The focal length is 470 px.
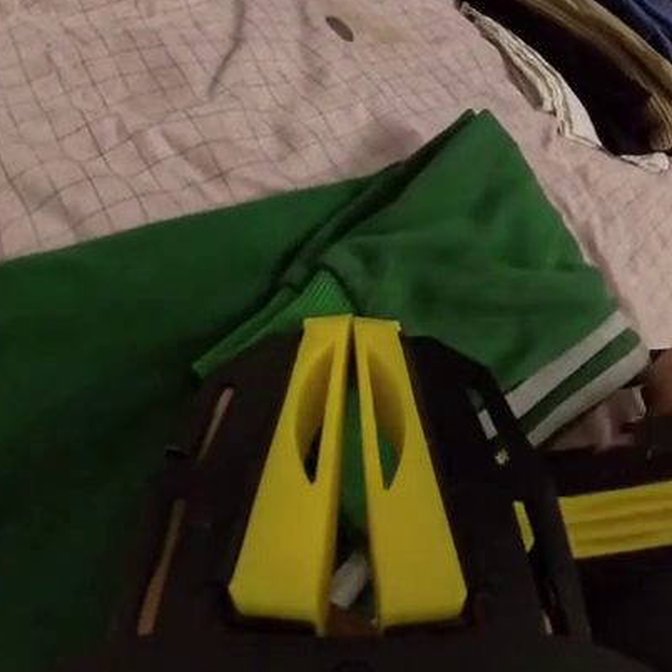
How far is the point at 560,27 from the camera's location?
854 millimetres

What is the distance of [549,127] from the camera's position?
82.9 centimetres

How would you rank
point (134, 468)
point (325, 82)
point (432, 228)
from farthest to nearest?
1. point (325, 82)
2. point (432, 228)
3. point (134, 468)

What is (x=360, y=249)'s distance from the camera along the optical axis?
0.476 metres

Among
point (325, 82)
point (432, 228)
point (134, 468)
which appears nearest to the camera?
point (134, 468)

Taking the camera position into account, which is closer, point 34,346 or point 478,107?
point 34,346

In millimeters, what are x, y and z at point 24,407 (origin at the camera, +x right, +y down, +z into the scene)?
(-273, 63, 361)

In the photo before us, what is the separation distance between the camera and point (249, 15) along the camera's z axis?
0.677 m

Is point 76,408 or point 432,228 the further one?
point 432,228

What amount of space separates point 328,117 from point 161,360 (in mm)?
433

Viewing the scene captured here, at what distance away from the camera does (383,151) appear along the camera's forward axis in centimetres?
64.5

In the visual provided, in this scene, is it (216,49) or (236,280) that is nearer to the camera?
(236,280)

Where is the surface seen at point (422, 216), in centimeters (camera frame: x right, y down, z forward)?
(9.5, -13.2, 50.8)

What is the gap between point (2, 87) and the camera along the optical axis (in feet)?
1.552

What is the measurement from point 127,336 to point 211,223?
0.152m

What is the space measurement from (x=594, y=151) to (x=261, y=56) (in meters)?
0.719

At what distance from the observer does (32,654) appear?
28.7 cm

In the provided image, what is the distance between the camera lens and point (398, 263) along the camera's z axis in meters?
0.477

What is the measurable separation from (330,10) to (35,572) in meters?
0.943

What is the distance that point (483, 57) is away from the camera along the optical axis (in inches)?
33.95

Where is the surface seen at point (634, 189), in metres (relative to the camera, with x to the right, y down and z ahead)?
(0.679, -0.332, 0.916)

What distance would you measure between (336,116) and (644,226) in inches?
28.28

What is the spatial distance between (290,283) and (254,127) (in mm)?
268
